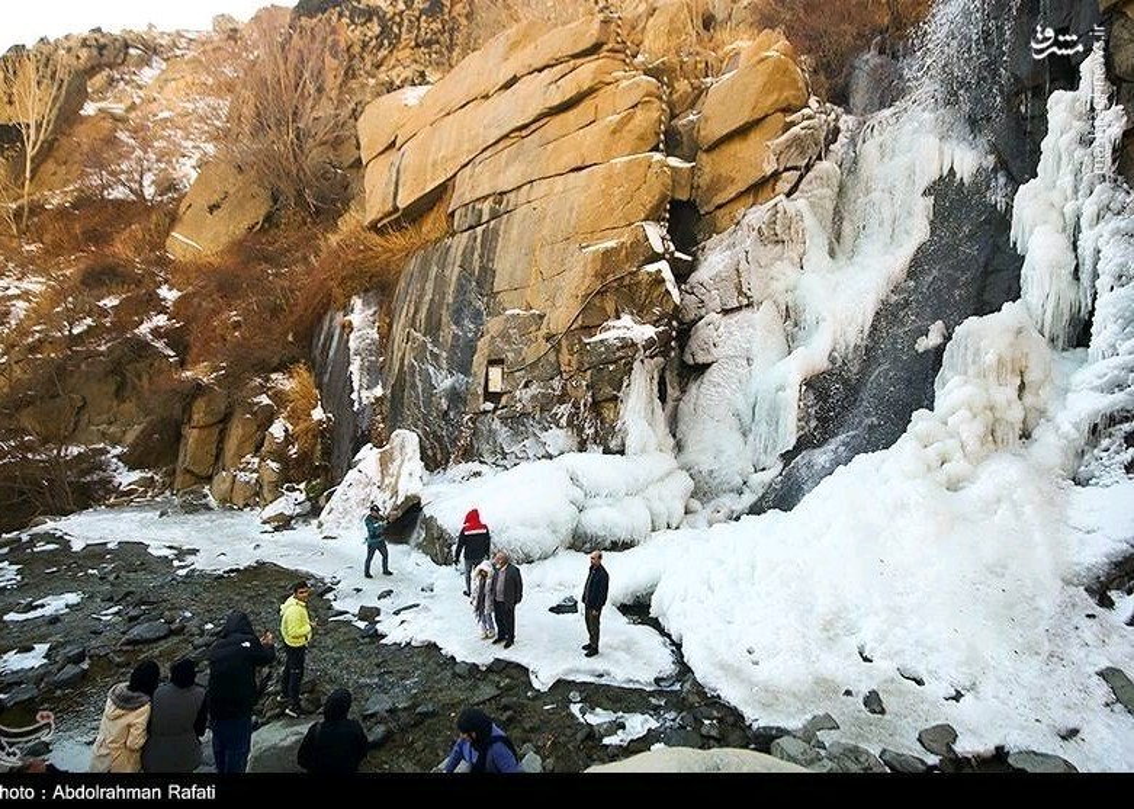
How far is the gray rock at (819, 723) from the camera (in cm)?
622.1
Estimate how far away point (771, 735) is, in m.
6.195
